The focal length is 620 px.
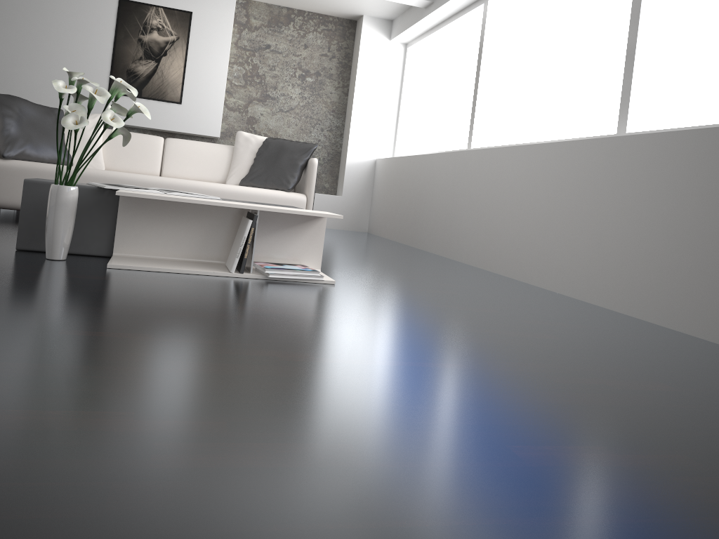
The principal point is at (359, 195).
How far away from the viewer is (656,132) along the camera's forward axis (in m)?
2.89

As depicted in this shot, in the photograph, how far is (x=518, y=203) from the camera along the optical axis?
4017mm

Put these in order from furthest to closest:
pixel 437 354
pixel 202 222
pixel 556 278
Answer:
pixel 556 278 > pixel 202 222 > pixel 437 354

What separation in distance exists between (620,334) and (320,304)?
3.82 ft

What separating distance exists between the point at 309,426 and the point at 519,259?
3.04 metres

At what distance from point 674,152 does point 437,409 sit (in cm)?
206

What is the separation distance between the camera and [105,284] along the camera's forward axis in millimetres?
2161

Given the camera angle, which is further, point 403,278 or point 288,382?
point 403,278

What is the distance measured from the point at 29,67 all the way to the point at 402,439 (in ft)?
21.1

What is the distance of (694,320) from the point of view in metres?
2.56

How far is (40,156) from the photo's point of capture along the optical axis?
4.25 m

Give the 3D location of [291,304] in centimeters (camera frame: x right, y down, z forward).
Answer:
(-24, 39, 220)

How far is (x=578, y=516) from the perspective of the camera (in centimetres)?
87

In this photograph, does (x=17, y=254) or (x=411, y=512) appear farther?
(x=17, y=254)

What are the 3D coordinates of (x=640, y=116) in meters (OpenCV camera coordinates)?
(1.55, -0.43, 3.42)

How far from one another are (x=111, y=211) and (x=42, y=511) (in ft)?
7.33

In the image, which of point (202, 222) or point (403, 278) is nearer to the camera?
point (202, 222)

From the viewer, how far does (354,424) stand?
1115mm

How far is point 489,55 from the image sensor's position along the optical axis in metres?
5.30

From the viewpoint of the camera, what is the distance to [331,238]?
18.3 ft

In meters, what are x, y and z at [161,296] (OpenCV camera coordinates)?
(-0.66, 0.34, 2.07)

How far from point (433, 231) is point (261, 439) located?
173 inches

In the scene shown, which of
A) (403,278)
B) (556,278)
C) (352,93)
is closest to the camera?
(403,278)
